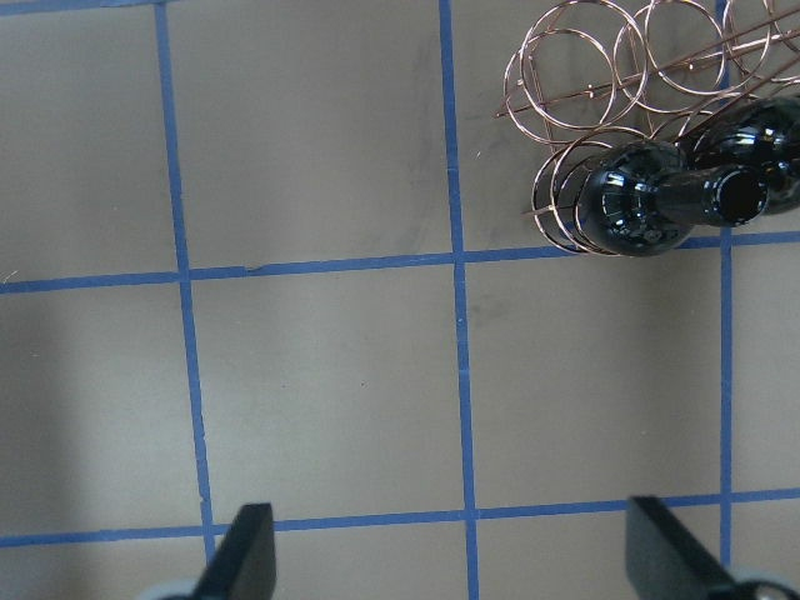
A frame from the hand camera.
Guess how far the basket at (586, 75) is from the lens. Tell me briefly. Somewhere near 494 mm.
Is the basket at (586, 75) left or right of the gripper, and by how much? Tell me briefly. Probably 145 mm right.
To aim straight at the basket at (586, 75), how far up or down in the gripper frame should the gripper travel? Tell me briefly. It's 219 mm up.
